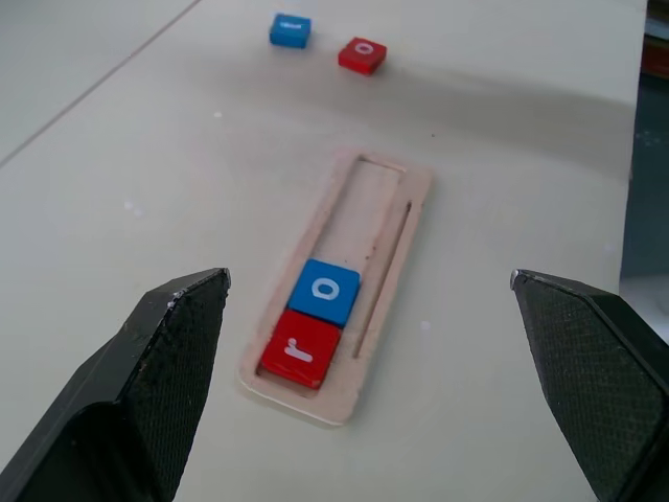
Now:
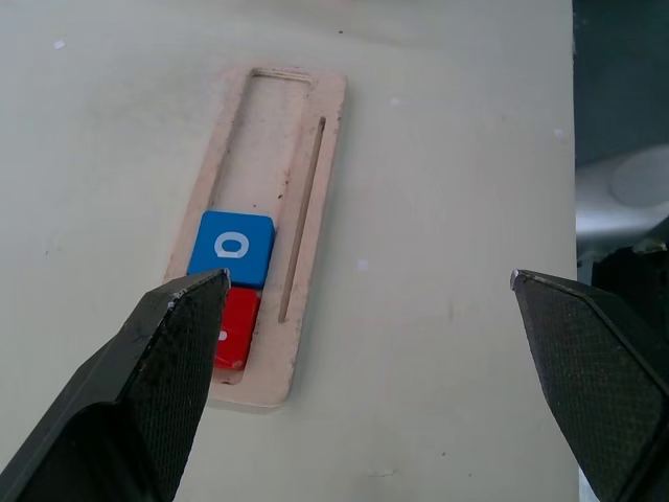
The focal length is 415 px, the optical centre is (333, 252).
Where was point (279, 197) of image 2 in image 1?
[366, 258]
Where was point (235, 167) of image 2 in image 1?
[335, 229]
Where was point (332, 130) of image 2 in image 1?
[416, 212]
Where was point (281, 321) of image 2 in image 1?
[354, 357]
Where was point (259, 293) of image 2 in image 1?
[340, 331]
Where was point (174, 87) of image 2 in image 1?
[296, 158]
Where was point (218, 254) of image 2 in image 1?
[314, 294]
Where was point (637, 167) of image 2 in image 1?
out of view
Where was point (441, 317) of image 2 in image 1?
[486, 381]
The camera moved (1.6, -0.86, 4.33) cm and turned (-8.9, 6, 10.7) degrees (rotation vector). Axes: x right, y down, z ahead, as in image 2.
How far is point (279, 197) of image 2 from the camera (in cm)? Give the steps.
Same point in image 1: (366, 258)
Lens distortion: small
Corrected for the turn = (366, 258) rotated by (8.9, -6, -10.7) degrees = (317, 191)
Shift in x = 317 - 279 = 38 px
Pixels from centre = 317 - 333 = -16 px
Depth = (focal length * move right - pixels from centre * move ahead) / shift = (415 * 1.6 - (-16) * 4.33) / 38 = (664 - (-69.28)) / 38 = 733.28 / 38 = 19.3 cm
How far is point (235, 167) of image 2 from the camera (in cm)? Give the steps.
Same point in image 1: (335, 229)
Lens distortion: small
Corrected for the turn = (335, 229) rotated by (8.9, -6, -10.7) degrees = (281, 167)
Shift in x = 281 - 235 = 46 px
Pixels from centre = 281 - 333 = -52 px
Depth = (focal length * move right - pixels from centre * move ahead) / shift = (415 * 1.6 - (-52) * 4.33) / 46 = (664 - (-225.16)) / 46 = 889.16 / 46 = 19.3 cm
